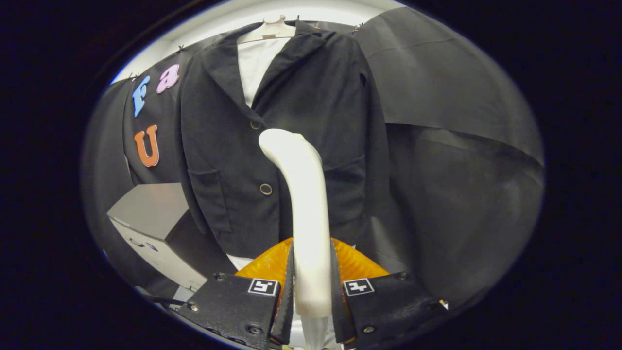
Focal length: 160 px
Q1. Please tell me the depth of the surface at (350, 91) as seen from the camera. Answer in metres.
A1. ~0.242 metres

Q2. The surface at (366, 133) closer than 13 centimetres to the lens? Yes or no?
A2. No

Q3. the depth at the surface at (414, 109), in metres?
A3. ~0.377 metres

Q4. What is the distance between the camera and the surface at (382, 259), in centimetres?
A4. ~75.0 centimetres

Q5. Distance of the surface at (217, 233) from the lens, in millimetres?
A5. ~279 millimetres

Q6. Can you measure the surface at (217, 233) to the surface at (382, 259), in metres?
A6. ~0.880 metres

